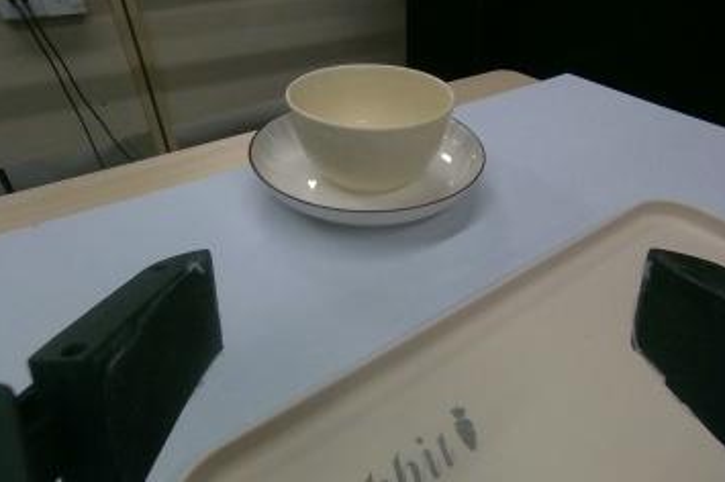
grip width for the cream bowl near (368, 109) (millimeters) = 101
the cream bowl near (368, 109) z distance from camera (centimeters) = 37.3
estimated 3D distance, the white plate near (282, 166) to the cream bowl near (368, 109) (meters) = 0.087
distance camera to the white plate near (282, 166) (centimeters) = 35.5
